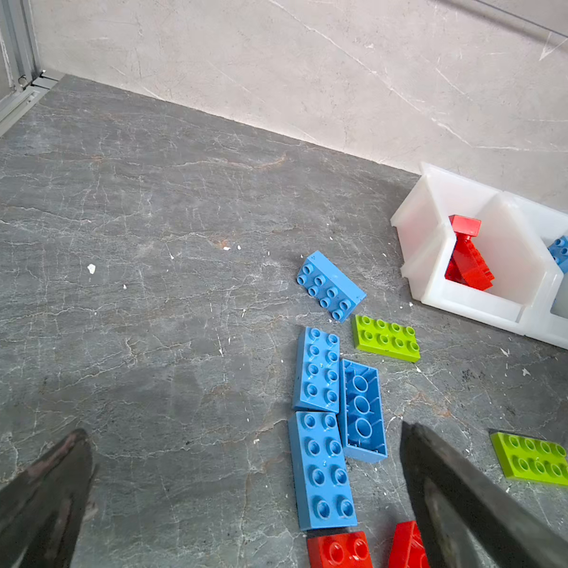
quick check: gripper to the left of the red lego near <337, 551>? Yes.
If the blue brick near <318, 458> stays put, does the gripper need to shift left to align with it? No.
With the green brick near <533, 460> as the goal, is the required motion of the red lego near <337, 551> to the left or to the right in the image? Right.
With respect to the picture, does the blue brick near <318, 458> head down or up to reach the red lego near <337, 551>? Down.
